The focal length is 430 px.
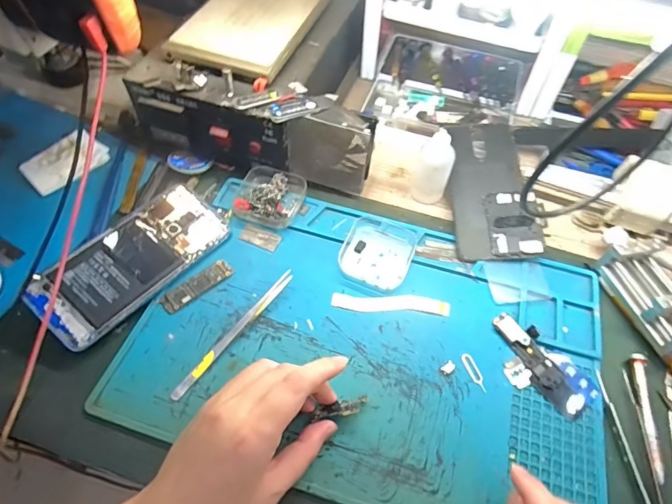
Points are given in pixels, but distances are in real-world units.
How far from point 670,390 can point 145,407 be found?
41.6 cm

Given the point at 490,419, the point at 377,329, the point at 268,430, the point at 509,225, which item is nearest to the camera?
the point at 268,430

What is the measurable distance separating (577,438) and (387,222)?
0.782 ft

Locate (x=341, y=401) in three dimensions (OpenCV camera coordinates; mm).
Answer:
(5, 114, 328)

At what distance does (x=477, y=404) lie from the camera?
0.33 m

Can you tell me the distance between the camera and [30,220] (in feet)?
1.35

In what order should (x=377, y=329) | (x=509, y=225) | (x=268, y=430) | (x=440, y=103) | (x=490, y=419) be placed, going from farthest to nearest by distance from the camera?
(x=440, y=103) → (x=509, y=225) → (x=377, y=329) → (x=490, y=419) → (x=268, y=430)

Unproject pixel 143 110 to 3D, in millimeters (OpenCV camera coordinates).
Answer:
(-192, -141, 432)

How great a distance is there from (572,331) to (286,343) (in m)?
0.24

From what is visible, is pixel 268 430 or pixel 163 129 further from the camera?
pixel 163 129

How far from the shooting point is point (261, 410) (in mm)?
262

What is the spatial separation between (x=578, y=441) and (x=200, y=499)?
26.9 cm

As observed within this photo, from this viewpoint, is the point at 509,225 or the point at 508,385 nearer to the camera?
the point at 508,385

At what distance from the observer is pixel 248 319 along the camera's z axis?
362 millimetres

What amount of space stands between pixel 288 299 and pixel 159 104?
0.23 metres

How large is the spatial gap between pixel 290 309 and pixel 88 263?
0.571 ft

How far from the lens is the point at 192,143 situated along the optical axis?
43.6cm

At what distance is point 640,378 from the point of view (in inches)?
13.30

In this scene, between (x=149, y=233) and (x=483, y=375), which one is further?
(x=149, y=233)

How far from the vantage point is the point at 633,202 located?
15.65 inches

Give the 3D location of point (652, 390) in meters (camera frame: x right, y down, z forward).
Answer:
(0.253, 0.110, 0.334)

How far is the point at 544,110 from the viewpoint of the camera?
1.673ft

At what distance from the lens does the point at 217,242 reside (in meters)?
0.40
